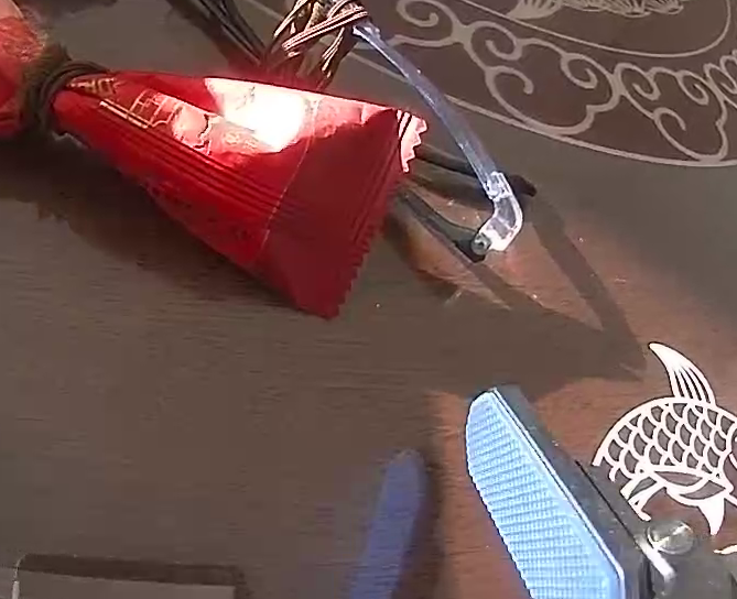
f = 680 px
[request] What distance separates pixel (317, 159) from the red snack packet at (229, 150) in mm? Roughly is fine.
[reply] 17 millimeters.
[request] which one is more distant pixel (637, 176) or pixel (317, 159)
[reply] Pixel (637, 176).
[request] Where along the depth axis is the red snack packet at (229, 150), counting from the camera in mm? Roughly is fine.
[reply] 120 millimeters.
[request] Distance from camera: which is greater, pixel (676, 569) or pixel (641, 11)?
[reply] Pixel (641, 11).
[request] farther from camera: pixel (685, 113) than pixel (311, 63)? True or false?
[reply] True.
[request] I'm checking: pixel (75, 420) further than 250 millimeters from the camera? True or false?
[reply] False.
